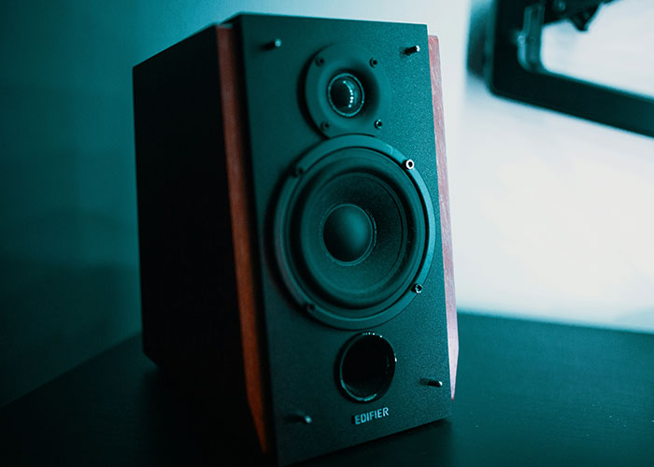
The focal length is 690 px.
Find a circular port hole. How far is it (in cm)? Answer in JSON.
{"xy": [366, 367], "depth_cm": 42.7}
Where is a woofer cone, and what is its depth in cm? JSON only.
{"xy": [354, 233], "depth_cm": 40.5}
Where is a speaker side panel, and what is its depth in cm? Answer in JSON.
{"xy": [242, 231], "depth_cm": 37.6}
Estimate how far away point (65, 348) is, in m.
0.551
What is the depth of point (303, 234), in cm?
38.4
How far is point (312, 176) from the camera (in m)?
0.387
